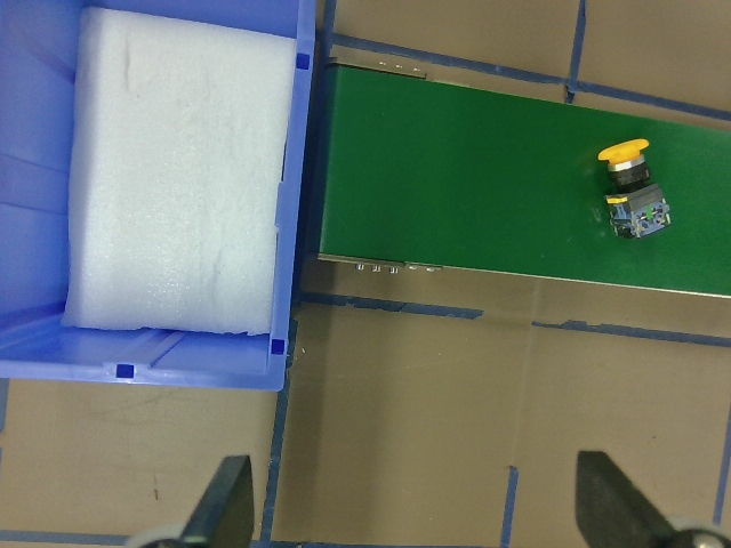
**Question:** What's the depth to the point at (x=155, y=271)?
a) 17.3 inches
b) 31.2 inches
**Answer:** a

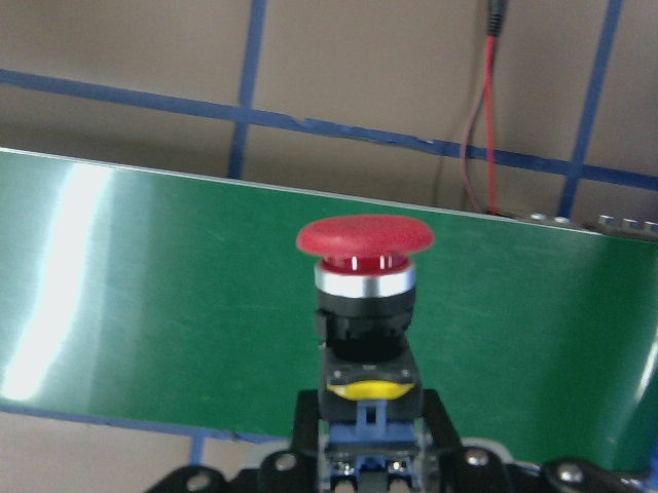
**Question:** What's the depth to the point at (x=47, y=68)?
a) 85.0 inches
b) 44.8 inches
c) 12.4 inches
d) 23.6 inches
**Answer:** c

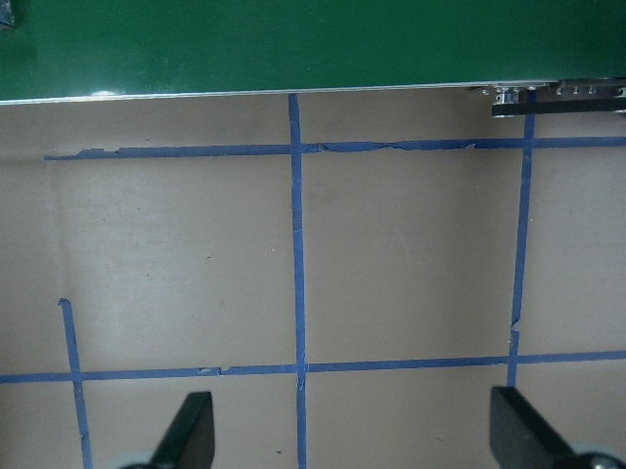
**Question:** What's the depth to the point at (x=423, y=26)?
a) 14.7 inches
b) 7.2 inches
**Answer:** a

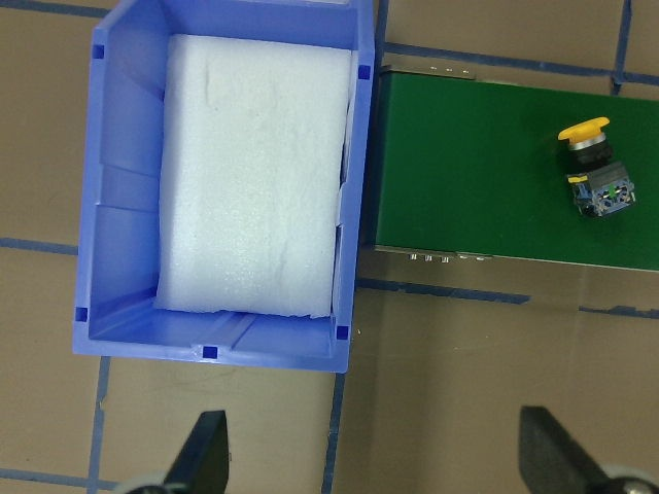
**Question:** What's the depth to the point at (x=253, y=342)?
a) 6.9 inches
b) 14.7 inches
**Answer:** b

